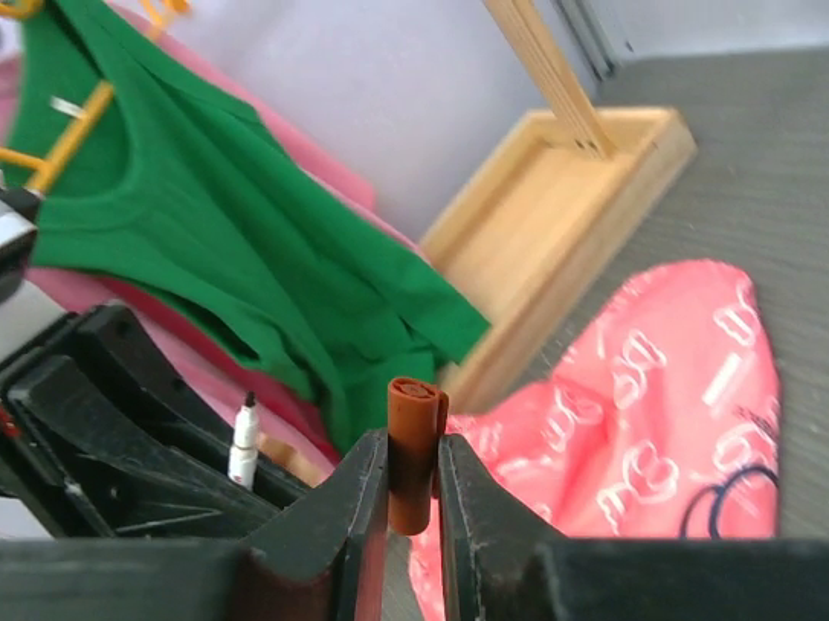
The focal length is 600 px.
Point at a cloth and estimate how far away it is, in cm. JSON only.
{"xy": [646, 438], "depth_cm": 41.2}
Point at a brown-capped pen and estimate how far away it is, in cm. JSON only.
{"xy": [419, 405], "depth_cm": 13.5}
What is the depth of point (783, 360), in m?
0.430
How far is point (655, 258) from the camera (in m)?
0.562
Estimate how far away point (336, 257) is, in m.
0.597
